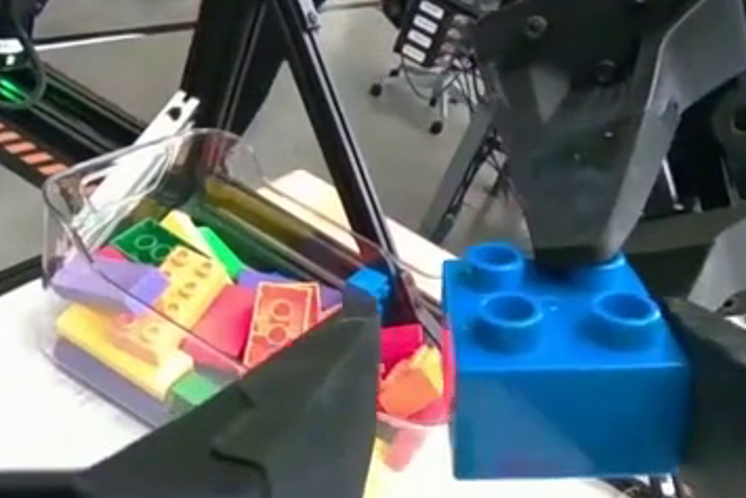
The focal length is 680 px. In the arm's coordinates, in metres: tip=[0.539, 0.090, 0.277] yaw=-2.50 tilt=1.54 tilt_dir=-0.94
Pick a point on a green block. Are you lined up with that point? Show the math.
Green block: at (146, 240)
Going straight down, the gripper lands at: (510, 337)
Gap right in the picture ≈ -0.143 m
Gap up in the picture ≈ 0.330 m
Picture right, in the arm's axes = (cos(yaw), sin(yaw)) = (cos(-2.50), sin(-2.50)) = (-0.801, -0.598)
Picture up, in the arm's axes = (-sin(yaw), cos(yaw)) = (0.598, -0.801)
Move = gap right × picture right + gap up × picture up = -0.143 × (-0.801, -0.598) + 0.330 × (0.598, -0.801) = (0.312, -0.179) m
Target = tip + move = (0.539, 0.090) + (0.312, -0.179) = (0.851, -0.089) m
Distance to move = √(0.312² + (-0.179)²) = 0.360 m
Lined up (within 0.02 m)? 0.360 ≥ 0.02, so no
